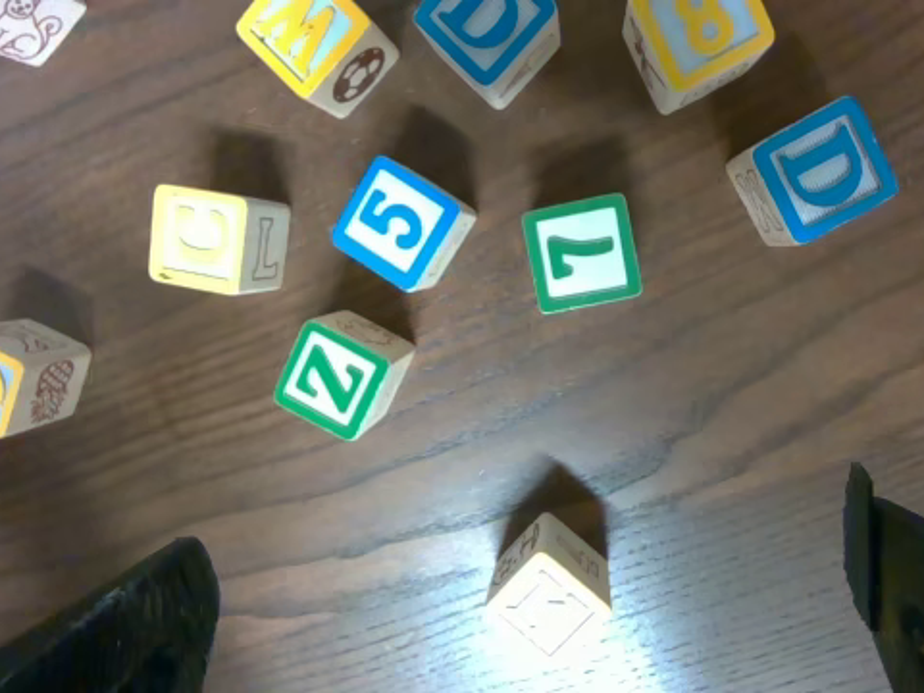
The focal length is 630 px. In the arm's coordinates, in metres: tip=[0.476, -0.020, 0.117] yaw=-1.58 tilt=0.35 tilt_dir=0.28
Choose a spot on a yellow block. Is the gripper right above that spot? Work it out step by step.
Yellow block: pixel (301, 31)
Going straight down, the gripper lands at: (550, 411)
Error right in the picture ≈ -0.072 m
Error up in the picture ≈ 0.116 m
Picture right, in the arm's axes = (cos(yaw), sin(yaw)) = (cos(-1.58), sin(-1.58)) = (-0.009, -1.000)
Picture up, in the arm's axes = (-sin(yaw), cos(yaw)) = (1.000, -0.009)
Move = error right × picture right + error up × picture up = -0.072 × (-0.009, -1.000) + 0.116 × (1.000, -0.009) = (0.117, 0.071) m
Target = tip + move = (0.476, -0.020) + (0.117, 0.071) = (0.593, 0.051) m
Length of the move = √(0.117² + 0.071²) = 0.137 m
Lined up (within 0.02 m)? 0.137 ≥ 0.02, so no
